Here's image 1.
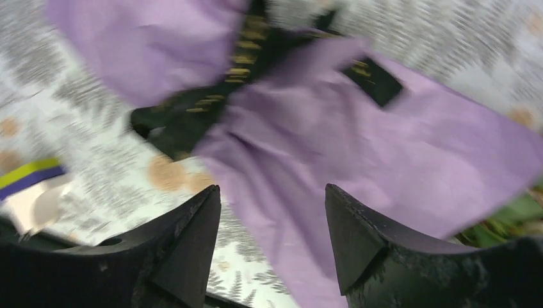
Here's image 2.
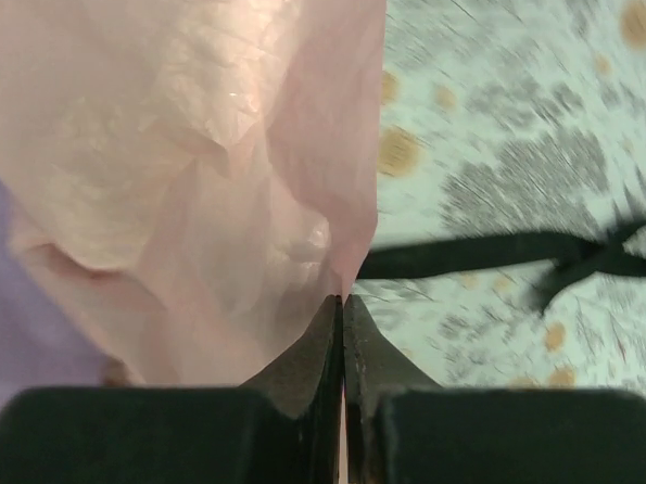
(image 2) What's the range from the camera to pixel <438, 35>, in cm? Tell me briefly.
29.2 cm, roughly.
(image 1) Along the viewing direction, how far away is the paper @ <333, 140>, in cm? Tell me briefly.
22.9 cm, roughly.
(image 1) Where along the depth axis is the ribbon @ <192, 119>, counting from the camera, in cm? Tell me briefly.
20.6 cm, roughly.
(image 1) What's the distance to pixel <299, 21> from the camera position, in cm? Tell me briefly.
Its depth is about 24.9 cm.
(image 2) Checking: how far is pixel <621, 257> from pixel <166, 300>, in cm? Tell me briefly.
The distance is about 33.4 cm.
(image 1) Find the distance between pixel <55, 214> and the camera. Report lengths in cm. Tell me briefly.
Its depth is about 29.4 cm.
